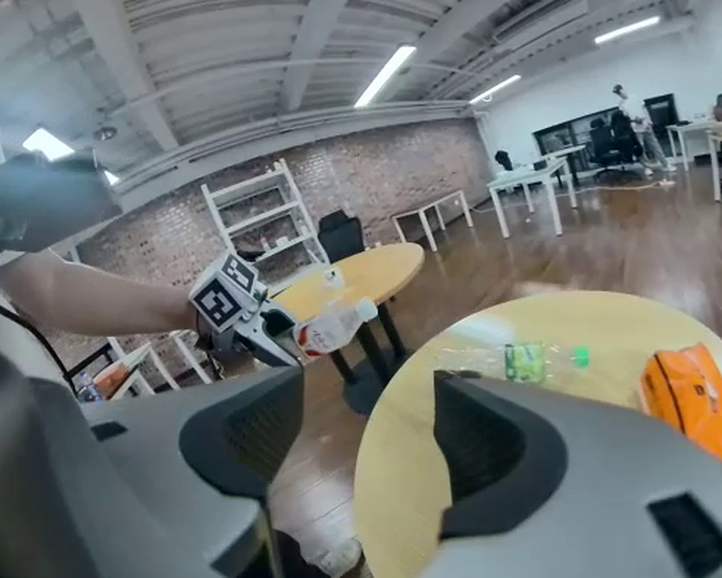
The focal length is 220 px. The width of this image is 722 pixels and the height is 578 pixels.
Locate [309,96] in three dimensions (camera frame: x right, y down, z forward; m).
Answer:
(-0.806, -2.859, 2.563)

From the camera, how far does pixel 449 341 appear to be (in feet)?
1.477

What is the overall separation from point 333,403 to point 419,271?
1.963 m

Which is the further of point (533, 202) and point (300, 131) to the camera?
point (533, 202)

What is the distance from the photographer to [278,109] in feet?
8.338

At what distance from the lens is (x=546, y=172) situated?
1.678 metres

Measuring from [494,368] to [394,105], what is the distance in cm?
428.1

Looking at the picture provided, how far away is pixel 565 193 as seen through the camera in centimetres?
292.7

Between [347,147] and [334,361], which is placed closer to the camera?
[334,361]

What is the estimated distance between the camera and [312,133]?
2931 millimetres

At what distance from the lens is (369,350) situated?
1067mm

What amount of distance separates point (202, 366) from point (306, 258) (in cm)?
217.4

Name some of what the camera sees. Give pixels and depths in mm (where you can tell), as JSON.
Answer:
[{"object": "orange box", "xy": [697, 406]}, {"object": "green-label bottle", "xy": [531, 362], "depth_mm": 258}]

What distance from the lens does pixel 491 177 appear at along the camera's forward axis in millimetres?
5078

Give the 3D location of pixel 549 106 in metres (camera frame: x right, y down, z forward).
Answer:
(4.066, -3.777, 2.865)

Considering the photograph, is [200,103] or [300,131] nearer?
[200,103]

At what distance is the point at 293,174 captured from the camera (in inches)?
117.65

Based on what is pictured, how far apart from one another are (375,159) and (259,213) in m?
2.226
